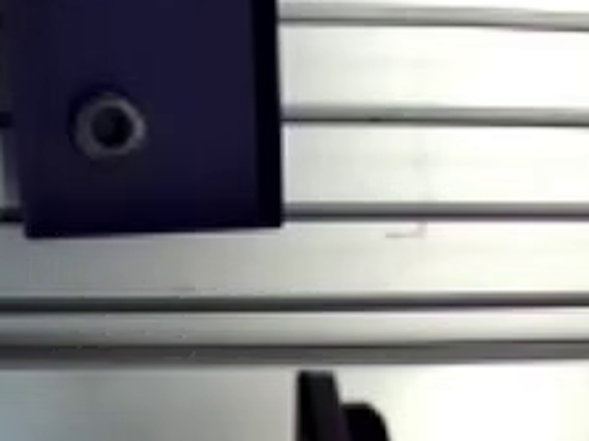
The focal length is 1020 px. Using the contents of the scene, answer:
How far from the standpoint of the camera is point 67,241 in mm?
511

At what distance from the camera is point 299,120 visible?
504mm

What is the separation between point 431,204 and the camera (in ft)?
1.714

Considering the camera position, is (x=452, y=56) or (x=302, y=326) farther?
(x=302, y=326)

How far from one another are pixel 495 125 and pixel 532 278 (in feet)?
0.285

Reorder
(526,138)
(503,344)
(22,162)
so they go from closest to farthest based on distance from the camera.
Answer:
1. (22,162)
2. (526,138)
3. (503,344)

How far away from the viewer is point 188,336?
53.3 cm

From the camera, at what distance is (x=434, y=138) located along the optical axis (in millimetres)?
509

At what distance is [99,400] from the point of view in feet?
1.734

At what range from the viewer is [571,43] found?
0.498 meters

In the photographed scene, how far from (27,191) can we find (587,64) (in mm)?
288

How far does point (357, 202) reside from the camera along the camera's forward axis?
1.704 ft

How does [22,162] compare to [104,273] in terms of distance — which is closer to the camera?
[22,162]

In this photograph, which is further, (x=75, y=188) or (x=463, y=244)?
(x=463, y=244)

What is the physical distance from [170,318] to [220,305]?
2.7 cm

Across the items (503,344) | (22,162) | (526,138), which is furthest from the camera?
(503,344)

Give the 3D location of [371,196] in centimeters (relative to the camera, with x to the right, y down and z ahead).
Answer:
(3.9, -1.2, 51.6)

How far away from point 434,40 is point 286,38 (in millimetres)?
73

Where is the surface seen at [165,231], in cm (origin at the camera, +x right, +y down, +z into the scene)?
(-6.1, 0.5, 48.0)

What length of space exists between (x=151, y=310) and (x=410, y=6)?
0.205 metres

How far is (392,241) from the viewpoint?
0.524 metres

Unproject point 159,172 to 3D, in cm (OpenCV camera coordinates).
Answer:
(-6.6, -2.3, 49.6)

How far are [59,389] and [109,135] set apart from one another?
0.462ft
